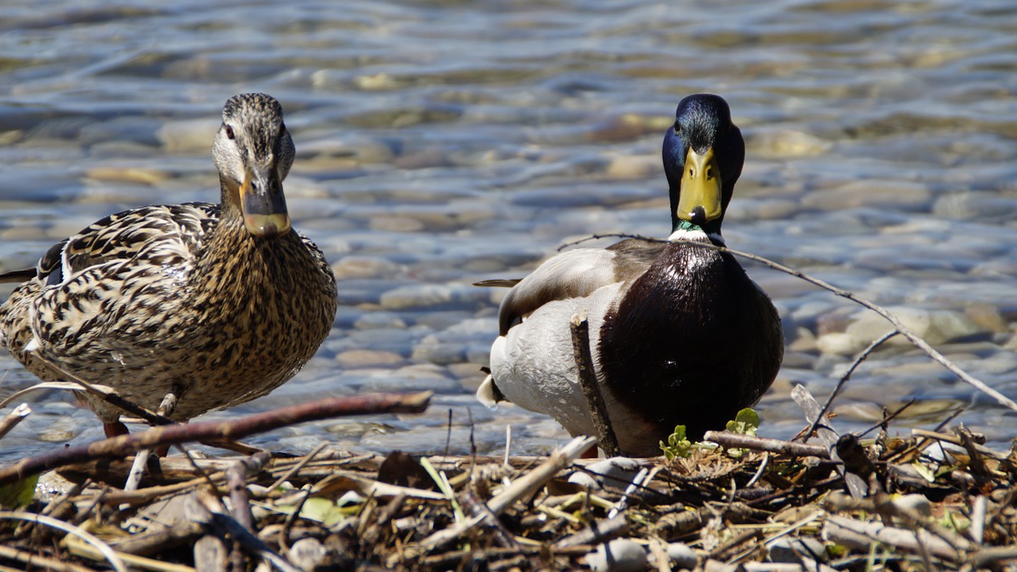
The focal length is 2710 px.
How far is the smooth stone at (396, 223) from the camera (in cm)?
1575.0
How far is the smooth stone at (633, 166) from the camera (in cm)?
1748.4
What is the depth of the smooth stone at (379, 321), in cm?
1361.7
